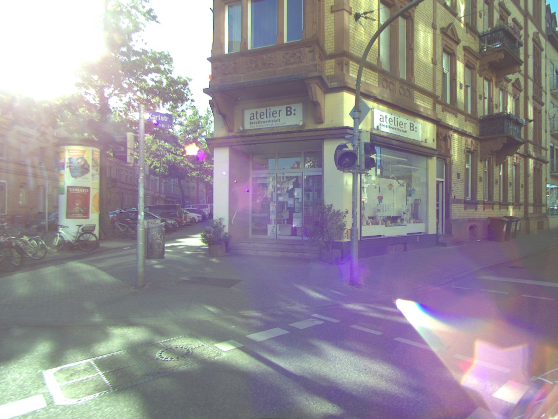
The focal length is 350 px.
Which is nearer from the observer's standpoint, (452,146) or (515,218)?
(452,146)

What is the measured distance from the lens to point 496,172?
17456 millimetres

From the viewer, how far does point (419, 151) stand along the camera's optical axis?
1192cm

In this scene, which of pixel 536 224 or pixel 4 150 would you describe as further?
pixel 4 150

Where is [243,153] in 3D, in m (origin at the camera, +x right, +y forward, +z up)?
(-1.17, 11.25, 1.75)

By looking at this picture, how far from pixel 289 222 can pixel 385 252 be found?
3.45m

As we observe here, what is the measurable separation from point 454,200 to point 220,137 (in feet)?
32.5

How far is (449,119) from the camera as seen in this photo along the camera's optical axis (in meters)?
14.0

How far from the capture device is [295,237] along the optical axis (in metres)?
11.1

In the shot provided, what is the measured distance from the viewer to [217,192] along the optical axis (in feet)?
35.1

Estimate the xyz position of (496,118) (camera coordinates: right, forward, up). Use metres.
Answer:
(9.77, 15.81, 3.93)

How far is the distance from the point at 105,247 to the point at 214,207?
5752 mm

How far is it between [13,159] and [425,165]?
3454 cm

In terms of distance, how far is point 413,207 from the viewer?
12649mm

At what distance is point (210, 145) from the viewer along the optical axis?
10.9m

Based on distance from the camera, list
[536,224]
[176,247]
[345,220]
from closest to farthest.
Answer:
[345,220] < [176,247] < [536,224]

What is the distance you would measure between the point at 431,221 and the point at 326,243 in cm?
535

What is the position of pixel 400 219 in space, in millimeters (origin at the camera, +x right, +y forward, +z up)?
(4125, 11852, -336)

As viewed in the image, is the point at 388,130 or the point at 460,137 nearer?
the point at 388,130

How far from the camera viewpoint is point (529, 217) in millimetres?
20844

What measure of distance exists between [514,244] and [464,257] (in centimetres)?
524

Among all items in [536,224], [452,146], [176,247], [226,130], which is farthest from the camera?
[536,224]

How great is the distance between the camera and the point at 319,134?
936 cm
